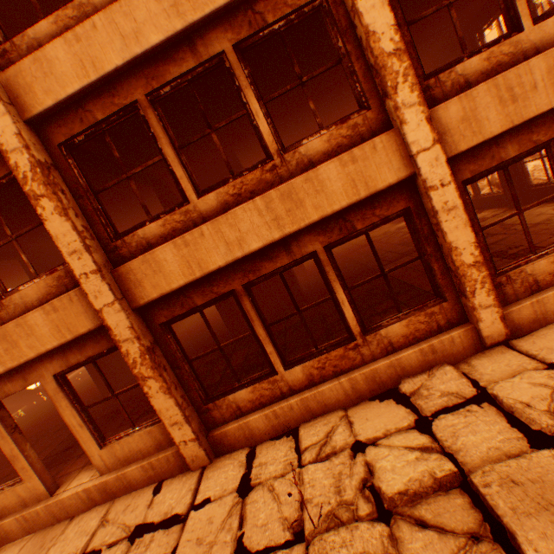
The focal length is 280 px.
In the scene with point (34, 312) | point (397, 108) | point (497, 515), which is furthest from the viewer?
point (34, 312)

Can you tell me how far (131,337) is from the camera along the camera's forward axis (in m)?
4.17

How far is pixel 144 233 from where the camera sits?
4.21 m

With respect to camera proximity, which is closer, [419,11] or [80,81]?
[80,81]

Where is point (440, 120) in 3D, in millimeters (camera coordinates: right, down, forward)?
(2185, -2092, 3709)

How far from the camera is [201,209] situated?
4125 mm

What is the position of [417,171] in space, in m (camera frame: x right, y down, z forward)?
(1.91, -1.43, 3.77)

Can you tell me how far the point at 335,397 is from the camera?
14.5ft

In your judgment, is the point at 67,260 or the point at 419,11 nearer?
the point at 67,260

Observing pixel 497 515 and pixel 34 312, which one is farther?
pixel 34 312

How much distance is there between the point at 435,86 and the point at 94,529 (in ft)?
26.8

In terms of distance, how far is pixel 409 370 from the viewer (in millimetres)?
4312

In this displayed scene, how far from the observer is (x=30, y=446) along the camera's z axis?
16.6 feet

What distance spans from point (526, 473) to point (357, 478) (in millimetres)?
1566

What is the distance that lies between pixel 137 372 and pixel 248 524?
2.52 meters

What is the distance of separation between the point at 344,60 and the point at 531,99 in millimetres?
2506

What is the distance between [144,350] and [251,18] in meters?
4.88

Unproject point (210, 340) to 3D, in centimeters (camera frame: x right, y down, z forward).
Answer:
(-249, 239, 1041)

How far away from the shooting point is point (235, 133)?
8195 millimetres

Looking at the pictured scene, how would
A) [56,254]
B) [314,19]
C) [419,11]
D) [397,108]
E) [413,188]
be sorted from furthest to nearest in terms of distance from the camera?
[56,254]
[419,11]
[314,19]
[413,188]
[397,108]

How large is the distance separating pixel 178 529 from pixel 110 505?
1.84 m

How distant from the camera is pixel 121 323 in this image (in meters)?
4.14

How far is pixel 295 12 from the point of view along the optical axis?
3686 mm
